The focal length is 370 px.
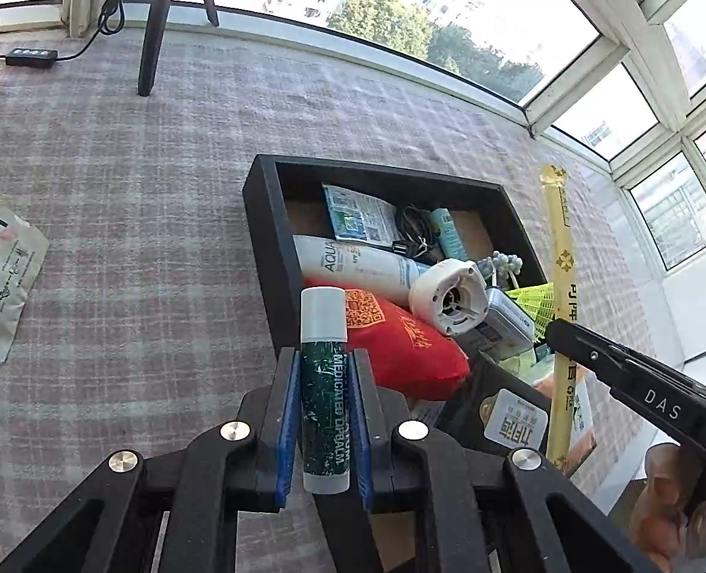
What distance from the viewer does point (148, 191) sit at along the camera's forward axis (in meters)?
0.252

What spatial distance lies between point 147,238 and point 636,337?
891 millimetres

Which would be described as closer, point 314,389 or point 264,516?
point 314,389

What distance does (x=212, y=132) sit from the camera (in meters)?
0.304

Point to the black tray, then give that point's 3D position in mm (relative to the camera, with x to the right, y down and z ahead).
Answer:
(265,239), at (-62, -33, 257)

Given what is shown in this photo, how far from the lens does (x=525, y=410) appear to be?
0.845 ft

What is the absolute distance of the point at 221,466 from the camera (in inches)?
2.55

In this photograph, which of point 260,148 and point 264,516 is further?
point 260,148

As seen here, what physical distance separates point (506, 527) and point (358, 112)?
45.2 cm

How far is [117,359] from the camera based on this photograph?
198 mm

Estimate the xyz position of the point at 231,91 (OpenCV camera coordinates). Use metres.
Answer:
(-0.127, -0.206, 0.337)

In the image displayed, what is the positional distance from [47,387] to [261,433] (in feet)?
0.625

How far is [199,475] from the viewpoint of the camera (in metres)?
0.061

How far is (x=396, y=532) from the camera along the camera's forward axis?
238 mm

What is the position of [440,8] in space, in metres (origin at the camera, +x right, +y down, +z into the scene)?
(0.148, -0.430, 0.447)

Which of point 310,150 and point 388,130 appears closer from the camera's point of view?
point 310,150

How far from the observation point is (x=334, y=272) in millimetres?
276

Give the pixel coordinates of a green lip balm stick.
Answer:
(324, 390)

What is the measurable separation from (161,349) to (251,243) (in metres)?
0.110

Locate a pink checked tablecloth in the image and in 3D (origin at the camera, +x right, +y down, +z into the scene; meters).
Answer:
(139, 227), at (-0.157, -0.042, 0.238)
